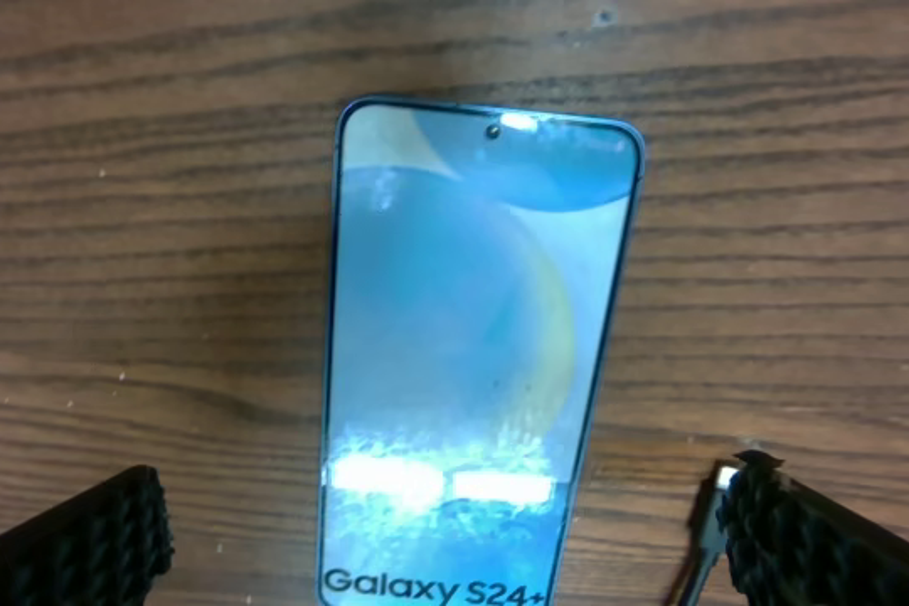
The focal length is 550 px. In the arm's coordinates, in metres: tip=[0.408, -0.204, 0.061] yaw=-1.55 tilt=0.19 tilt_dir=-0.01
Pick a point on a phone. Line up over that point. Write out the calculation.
Phone: pixel (487, 192)
Going straight down, the gripper lands at: (426, 374)
Offset right in the image ≈ 0.014 m
Offset up in the image ≈ 0.048 m
Image right, in the arm's axes = (cos(yaw), sin(yaw)) = (cos(-1.55), sin(-1.55)) = (0.021, -1.000)
Image up, in the arm's axes = (-sin(yaw), cos(yaw)) = (1.000, 0.021)
Move = offset right × image right + offset up × image up = 0.014 × (0.021, -1.000) + 0.048 × (1.000, 0.021) = (0.048, -0.013) m
Target = tip + move = (0.408, -0.204) + (0.048, -0.013) = (0.456, -0.217) m
Distance to move = √(0.048² + (-0.013)²) = 0.050 m
Lined up to begin with (within 0.02 m)? 0.050 ≥ 0.02, so no
